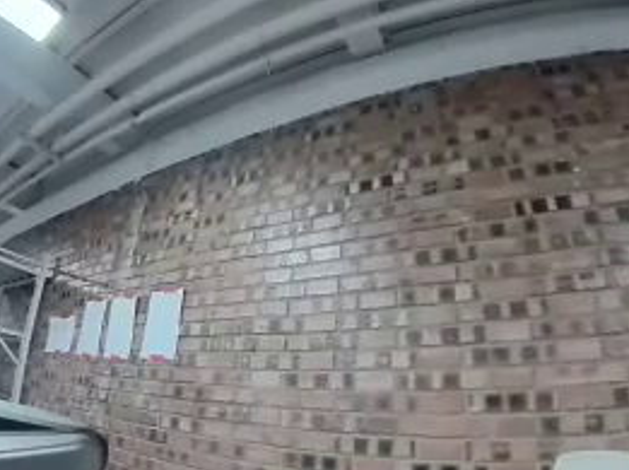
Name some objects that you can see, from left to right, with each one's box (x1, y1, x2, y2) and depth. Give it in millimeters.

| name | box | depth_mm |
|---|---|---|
| white paper sheet | [46, 316, 75, 354] | 1834 |
| white paper sheet | [75, 299, 106, 359] | 1708 |
| white paper sheet | [101, 296, 137, 362] | 1544 |
| white paper sheet | [140, 289, 183, 362] | 1407 |

